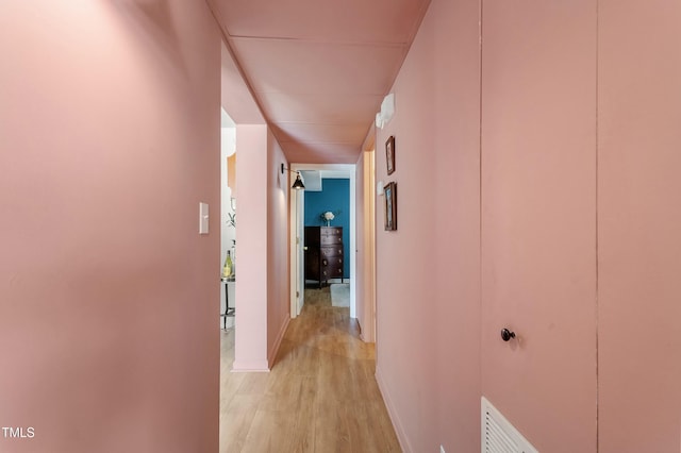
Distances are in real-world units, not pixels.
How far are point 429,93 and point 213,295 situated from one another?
133 centimetres

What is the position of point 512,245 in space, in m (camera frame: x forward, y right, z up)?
(0.74, 0.43, -0.05)

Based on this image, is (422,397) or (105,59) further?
(422,397)

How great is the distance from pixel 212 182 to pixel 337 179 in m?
5.95

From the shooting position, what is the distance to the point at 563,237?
0.58 metres

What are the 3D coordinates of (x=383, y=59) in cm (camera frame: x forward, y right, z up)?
(173, 25, 99)

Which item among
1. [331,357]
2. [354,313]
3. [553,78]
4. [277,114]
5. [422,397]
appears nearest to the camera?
[553,78]

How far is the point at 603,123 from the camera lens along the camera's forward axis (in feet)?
1.61

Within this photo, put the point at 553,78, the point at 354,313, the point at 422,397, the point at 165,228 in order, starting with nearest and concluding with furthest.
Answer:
the point at 553,78 < the point at 165,228 < the point at 422,397 < the point at 354,313

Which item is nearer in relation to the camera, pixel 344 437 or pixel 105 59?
pixel 105 59

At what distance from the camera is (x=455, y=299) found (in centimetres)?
105

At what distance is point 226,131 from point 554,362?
14.1 ft

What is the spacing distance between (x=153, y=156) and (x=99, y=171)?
0.22 meters

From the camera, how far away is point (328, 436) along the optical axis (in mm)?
1832

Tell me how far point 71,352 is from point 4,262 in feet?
0.74

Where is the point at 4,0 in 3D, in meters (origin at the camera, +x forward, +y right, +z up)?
(0.47, -0.54, 0.37)

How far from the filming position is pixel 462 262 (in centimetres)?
99

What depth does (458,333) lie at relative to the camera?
1031 mm

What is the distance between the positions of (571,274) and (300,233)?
4262mm

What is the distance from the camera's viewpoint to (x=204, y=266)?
4.11 feet

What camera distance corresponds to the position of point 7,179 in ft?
1.59

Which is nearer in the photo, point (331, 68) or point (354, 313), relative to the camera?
point (331, 68)

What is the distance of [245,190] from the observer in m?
2.68
